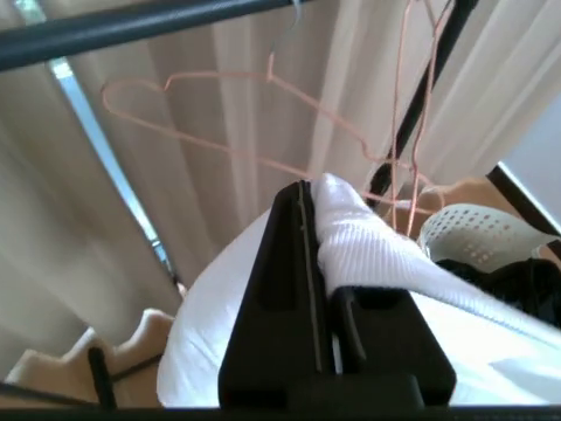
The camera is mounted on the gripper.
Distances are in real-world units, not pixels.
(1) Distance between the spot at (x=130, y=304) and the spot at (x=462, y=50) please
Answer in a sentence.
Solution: It comes to 1133 millimeters.
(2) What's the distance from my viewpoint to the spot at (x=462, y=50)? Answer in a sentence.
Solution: I'd estimate 838 millimeters.
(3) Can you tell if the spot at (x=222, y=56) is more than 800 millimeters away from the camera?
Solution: No.
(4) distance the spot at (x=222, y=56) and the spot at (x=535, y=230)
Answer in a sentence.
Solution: It's about 1130 millimeters.
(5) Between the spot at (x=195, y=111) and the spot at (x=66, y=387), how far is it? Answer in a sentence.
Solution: The distance is about 1062 millimeters.
